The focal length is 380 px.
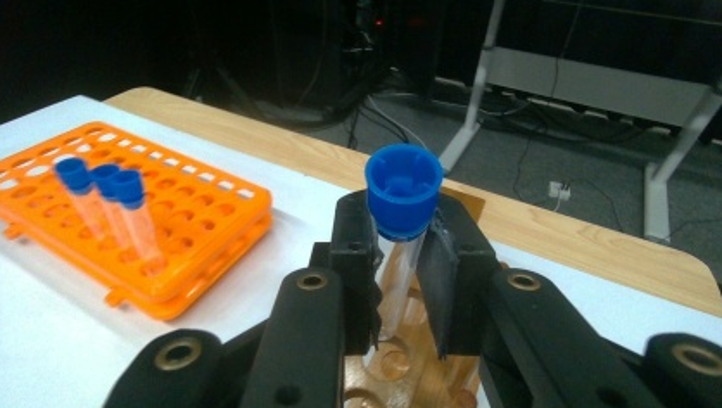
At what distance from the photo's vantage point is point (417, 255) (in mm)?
88

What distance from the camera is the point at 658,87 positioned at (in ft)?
4.319

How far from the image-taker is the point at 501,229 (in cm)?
38.8

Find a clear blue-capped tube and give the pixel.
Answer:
(403, 189)

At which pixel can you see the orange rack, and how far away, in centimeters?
(183,211), 29.6 centimeters

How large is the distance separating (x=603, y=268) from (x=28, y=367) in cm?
46.3

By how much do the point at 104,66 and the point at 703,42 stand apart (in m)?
2.187

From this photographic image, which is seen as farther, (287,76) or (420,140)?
(420,140)

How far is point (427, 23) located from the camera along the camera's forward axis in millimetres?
1578

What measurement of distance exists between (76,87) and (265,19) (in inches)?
26.94

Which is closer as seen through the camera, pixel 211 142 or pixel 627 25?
pixel 211 142

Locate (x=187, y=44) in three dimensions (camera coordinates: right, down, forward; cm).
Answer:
(-68.5, -63.1, 146.6)

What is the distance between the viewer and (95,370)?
0.806ft

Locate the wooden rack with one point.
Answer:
(399, 363)

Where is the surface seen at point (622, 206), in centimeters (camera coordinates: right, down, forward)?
(96.1, 1.0, 137.6)

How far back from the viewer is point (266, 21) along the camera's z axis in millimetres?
1445

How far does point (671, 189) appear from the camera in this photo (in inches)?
57.47

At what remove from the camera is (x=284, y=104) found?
1671 mm

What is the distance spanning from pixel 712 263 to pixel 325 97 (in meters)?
1.501

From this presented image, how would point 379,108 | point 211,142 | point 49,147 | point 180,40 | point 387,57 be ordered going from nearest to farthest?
1. point 49,147
2. point 211,142
3. point 180,40
4. point 379,108
5. point 387,57
